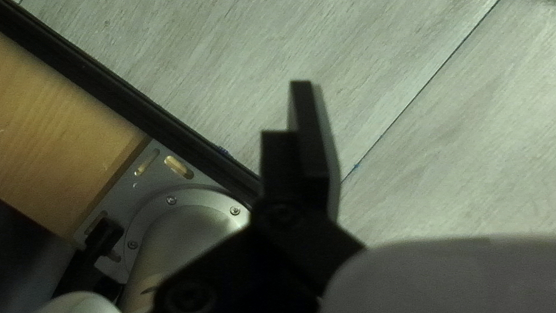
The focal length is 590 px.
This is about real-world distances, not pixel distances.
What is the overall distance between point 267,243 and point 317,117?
3.6 cm

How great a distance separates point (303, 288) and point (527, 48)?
0.450 m

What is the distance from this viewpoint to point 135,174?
1.499ft

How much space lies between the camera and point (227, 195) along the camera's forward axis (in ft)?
1.607

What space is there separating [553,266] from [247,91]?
1.368 feet

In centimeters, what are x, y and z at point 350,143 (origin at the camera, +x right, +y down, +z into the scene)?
(6.2, -1.2, 50.8)

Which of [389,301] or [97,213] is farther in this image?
[97,213]

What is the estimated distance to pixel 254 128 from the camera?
0.499 meters

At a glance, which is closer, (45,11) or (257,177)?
(45,11)

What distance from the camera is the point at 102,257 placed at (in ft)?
1.470

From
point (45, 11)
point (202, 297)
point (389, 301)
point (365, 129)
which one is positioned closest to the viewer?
point (389, 301)

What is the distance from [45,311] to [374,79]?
324 mm

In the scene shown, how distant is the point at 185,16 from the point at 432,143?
235 millimetres

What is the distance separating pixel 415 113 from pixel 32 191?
324mm

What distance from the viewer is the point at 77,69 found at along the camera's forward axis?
1.433ft

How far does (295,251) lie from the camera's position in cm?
10.0

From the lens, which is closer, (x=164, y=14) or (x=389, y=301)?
(x=389, y=301)

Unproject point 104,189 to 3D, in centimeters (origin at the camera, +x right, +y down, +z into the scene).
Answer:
(-14.0, 2.6, 47.0)

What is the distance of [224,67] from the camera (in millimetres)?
479

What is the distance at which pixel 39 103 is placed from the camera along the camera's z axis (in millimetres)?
451

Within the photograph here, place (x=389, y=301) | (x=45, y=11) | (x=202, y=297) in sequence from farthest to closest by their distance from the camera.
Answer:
(x=45, y=11) → (x=202, y=297) → (x=389, y=301)

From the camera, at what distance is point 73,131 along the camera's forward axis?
459 mm

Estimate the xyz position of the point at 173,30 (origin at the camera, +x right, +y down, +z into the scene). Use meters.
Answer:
(-0.085, -0.103, 0.466)
